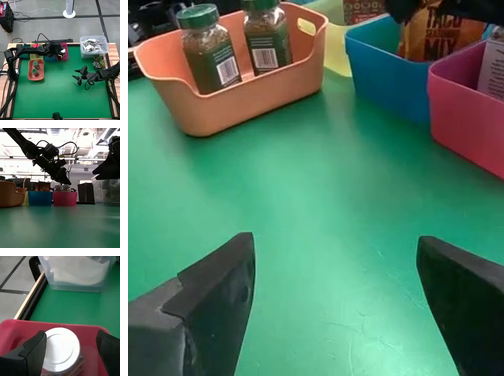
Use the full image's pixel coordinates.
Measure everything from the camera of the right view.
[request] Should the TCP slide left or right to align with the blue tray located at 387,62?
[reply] right
